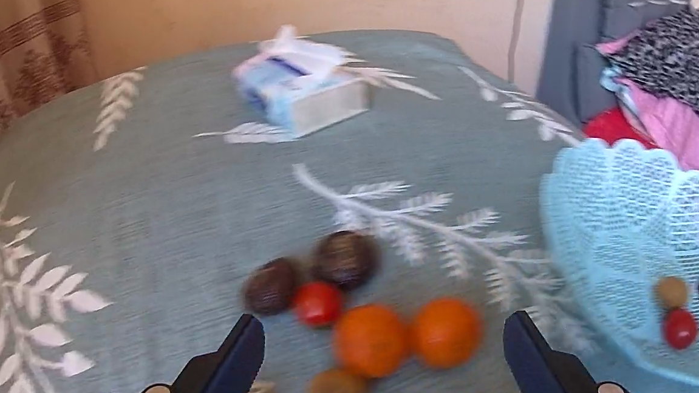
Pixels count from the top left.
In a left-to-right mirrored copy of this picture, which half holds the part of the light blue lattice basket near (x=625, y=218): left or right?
left

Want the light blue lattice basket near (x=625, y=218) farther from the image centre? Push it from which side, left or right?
left

